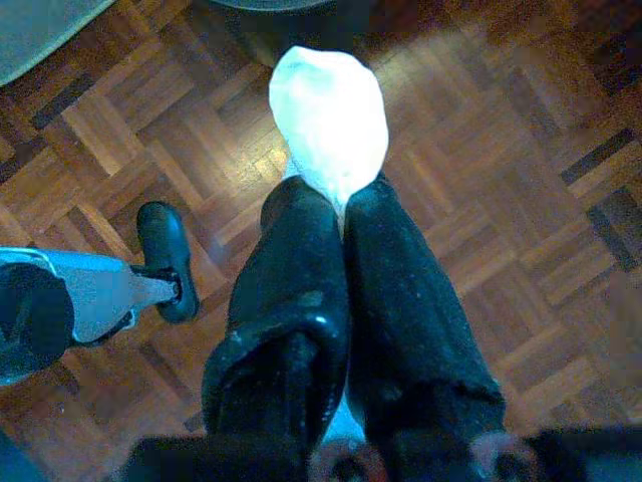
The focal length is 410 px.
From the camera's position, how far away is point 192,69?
2.034 ft

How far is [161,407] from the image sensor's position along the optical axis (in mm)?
691

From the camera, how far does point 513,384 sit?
685 millimetres

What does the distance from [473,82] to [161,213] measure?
52.0cm

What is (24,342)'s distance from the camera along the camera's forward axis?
263 mm

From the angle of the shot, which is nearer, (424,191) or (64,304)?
(64,304)

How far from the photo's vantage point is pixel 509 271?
2.185ft

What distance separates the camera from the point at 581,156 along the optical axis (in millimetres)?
636

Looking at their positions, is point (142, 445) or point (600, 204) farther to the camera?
point (600, 204)

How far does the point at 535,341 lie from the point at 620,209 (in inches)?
9.88

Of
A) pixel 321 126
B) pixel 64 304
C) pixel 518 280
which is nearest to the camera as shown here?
pixel 321 126

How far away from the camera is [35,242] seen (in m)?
0.668

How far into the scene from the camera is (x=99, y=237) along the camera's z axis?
665 mm

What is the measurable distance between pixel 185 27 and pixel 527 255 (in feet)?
2.107

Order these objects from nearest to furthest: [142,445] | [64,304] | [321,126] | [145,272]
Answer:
1. [142,445]
2. [321,126]
3. [64,304]
4. [145,272]

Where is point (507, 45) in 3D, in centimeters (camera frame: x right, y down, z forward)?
(28.4, -28.8, 61.4)

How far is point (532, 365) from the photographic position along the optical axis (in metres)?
0.680

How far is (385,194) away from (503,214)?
0.646m

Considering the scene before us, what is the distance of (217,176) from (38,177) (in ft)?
0.942

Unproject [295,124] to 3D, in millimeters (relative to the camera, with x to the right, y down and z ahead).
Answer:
(-4, -21, 75)

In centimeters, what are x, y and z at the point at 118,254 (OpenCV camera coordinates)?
(-32.7, 3.0, 66.8)

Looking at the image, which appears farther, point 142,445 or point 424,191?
point 424,191

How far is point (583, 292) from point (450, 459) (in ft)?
2.449
